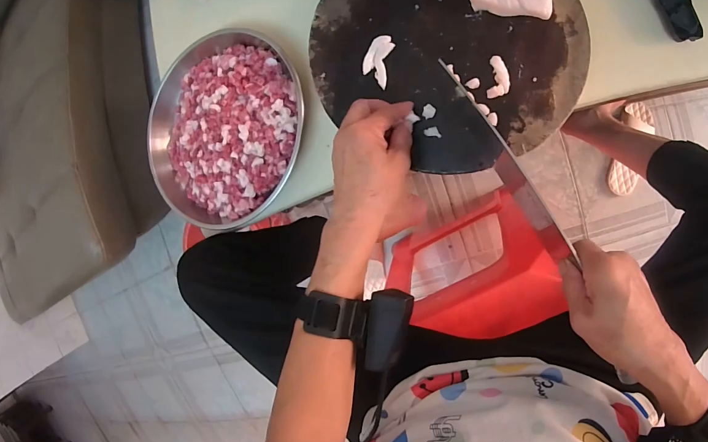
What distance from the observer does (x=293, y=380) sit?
0.969 feet

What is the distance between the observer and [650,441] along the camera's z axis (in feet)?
0.63

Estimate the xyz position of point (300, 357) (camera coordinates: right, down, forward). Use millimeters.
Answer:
(-48, 113, 302)

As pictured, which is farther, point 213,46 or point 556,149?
point 556,149

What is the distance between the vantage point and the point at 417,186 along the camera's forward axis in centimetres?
90.4

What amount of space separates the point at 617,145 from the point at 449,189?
1.437ft

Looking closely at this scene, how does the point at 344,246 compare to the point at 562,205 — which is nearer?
the point at 344,246

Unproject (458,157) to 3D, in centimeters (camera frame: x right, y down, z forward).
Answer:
(10.8, -6.8, 38.2)

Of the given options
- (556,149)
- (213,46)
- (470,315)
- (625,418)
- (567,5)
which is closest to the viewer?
(625,418)

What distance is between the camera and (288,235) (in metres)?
0.50

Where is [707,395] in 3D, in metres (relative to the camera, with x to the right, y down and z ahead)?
(0.266, 0.131, 0.169)

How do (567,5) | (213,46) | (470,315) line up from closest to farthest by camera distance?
(567,5)
(470,315)
(213,46)

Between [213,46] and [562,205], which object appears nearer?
[213,46]

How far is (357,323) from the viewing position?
0.31 meters

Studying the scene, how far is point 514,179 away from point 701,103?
1.915 ft

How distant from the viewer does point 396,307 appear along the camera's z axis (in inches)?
11.72

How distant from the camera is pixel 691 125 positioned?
660 millimetres

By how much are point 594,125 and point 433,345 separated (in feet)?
1.57

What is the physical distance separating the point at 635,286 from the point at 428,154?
247 millimetres

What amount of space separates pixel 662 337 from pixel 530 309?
21.5cm

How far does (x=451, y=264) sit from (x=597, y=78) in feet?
2.11

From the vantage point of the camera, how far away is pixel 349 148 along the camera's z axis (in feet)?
1.07

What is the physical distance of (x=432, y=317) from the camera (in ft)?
1.48
